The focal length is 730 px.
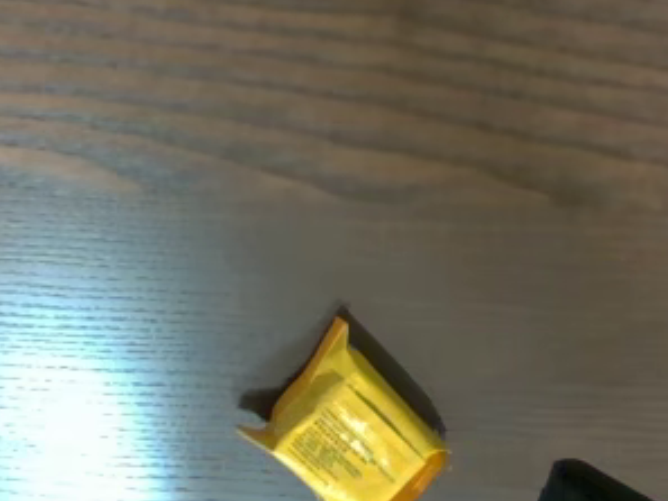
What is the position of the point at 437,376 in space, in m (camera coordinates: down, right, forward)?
(0.052, 0.041, 0.316)

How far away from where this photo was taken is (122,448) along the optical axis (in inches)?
11.56

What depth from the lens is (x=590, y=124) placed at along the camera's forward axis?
0.303m

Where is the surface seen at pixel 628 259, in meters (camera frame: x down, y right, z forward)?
(0.003, 0.116, 0.321)

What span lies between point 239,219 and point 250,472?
10.9cm

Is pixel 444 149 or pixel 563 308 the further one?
pixel 563 308

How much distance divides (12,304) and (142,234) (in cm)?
5.9

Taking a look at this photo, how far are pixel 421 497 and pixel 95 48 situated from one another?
9.06 inches

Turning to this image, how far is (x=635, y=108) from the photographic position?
30.6cm

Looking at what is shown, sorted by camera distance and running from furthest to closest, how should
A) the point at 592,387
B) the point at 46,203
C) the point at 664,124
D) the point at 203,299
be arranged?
the point at 592,387
the point at 664,124
the point at 203,299
the point at 46,203

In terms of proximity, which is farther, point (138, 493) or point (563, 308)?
point (563, 308)

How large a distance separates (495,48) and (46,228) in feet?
0.601

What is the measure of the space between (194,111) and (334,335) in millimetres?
103

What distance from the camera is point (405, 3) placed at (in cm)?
27.6

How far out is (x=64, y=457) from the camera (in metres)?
0.289

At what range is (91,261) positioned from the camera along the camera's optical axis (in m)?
0.272

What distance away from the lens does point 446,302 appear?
30.9 cm

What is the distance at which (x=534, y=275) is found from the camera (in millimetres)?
314

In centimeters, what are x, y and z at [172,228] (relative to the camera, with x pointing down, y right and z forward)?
(-0.9, -6.3, 27.6)

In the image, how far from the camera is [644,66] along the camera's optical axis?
0.992 feet

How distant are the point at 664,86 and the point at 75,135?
0.226m

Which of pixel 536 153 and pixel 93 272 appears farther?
pixel 536 153

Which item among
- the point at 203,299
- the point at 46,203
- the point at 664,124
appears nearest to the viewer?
the point at 46,203
